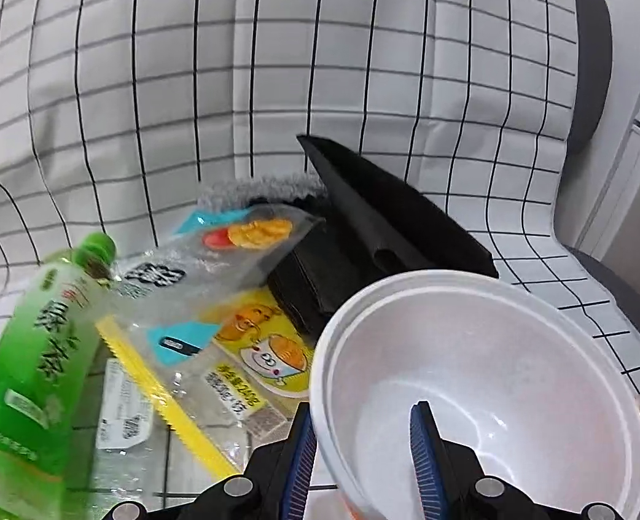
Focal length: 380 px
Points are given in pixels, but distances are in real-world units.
- line length pixel [386, 65] to pixel [543, 139]: 18.4 cm.
- distance from camera to pixel [543, 139]: 33.5 cm.
- sensor-to-pixel [533, 115] distance: 32.1 cm.
- direct distance pixel [303, 27]–pixel [533, 115]: 23.6 cm.
- pixel [123, 489] z-depth: 14.5 cm.
- pixel [303, 27]/pixel [543, 201] closer to camera: Pixel [303, 27].
- distance camera to pixel [386, 65]: 28.9 cm.
